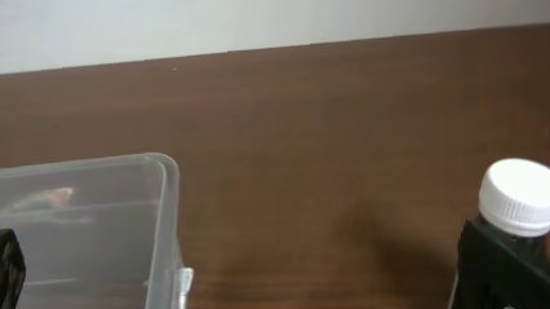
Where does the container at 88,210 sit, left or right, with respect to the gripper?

Easy: left.

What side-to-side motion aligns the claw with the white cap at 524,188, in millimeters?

Something like 128 mm to the right.

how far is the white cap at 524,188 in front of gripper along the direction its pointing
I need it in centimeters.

Looks like 7.5 cm.

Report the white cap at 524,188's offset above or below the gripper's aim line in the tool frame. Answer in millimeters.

Shift 37 mm down.

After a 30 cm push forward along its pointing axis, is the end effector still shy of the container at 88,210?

No.

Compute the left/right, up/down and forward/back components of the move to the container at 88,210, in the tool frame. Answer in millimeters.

Shift 88 mm to the left, 106 mm down and 143 mm forward.

